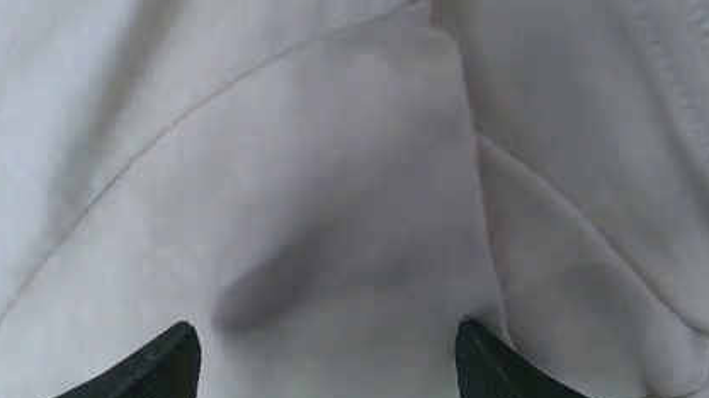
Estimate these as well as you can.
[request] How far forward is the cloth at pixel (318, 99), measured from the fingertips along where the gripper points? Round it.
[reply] It's 3 cm.
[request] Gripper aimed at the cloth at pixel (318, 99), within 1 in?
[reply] No
